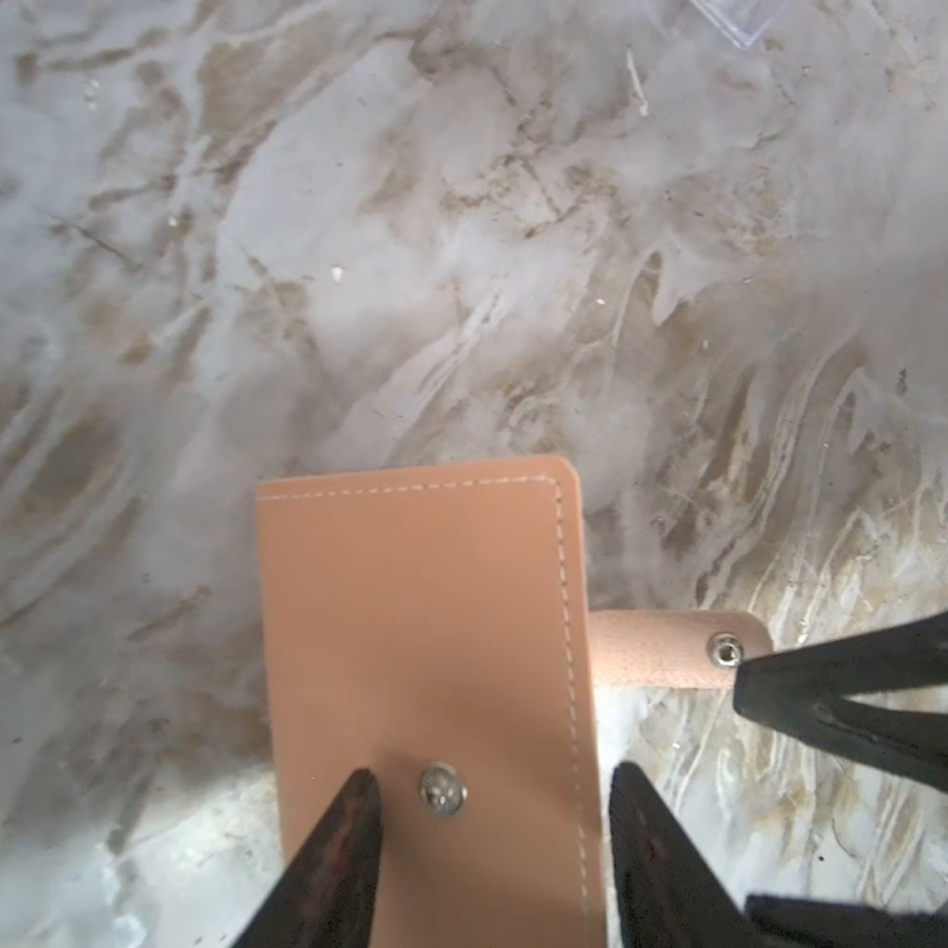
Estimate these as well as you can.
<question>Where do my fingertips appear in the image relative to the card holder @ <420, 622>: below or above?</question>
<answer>below</answer>
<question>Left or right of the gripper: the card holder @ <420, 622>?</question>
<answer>left</answer>
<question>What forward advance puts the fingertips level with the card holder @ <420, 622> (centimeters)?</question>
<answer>1</answer>
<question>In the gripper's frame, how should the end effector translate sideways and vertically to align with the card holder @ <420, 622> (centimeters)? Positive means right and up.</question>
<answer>[-1, 3]</answer>
